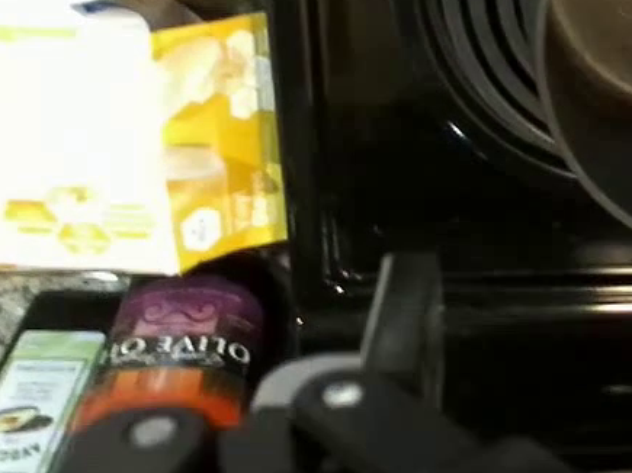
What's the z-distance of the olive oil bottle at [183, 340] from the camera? 53.0 centimetres
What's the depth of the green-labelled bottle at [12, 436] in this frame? 53.9 centimetres
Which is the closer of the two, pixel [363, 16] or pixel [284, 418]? Pixel [284, 418]
